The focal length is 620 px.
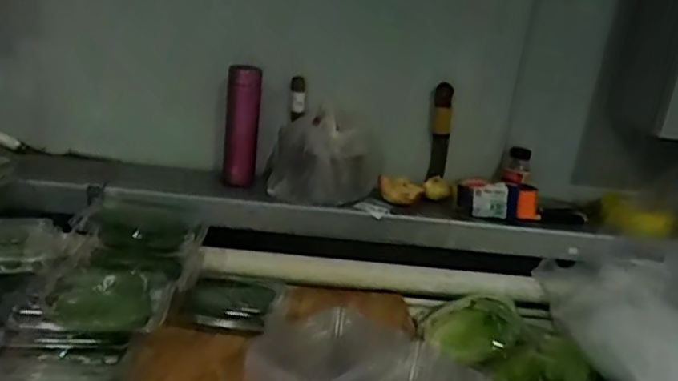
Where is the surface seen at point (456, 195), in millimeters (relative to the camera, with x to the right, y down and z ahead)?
(246, 11, 1300)

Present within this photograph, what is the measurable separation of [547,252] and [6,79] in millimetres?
1134

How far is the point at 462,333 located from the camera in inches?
39.97

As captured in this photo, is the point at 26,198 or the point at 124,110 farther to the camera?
the point at 124,110

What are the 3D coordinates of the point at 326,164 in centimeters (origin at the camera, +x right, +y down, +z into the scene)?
(-2.3, -4.8, 114.7)

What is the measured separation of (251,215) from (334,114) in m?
0.27

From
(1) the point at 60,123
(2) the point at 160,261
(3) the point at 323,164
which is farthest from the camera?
(1) the point at 60,123

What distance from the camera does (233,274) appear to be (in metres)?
1.14

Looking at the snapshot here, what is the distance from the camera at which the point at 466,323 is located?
1.02 m

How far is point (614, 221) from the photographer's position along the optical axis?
1.29m

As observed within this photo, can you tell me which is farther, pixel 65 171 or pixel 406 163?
pixel 406 163

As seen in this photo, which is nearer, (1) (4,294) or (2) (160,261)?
(1) (4,294)

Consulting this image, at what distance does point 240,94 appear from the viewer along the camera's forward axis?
3.795 ft

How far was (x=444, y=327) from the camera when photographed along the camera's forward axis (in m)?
1.04

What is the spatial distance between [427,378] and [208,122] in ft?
2.16

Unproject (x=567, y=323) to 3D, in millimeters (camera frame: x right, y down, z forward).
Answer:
(406, 237, 1101)

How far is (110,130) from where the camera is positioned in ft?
4.18

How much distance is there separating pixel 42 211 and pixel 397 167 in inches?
29.56

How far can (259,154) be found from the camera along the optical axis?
4.250 ft

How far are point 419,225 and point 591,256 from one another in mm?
373

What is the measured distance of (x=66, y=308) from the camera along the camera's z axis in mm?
883

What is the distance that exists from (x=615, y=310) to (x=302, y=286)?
0.56 metres

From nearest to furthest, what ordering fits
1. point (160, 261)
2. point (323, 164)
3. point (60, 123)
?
1. point (160, 261)
2. point (323, 164)
3. point (60, 123)
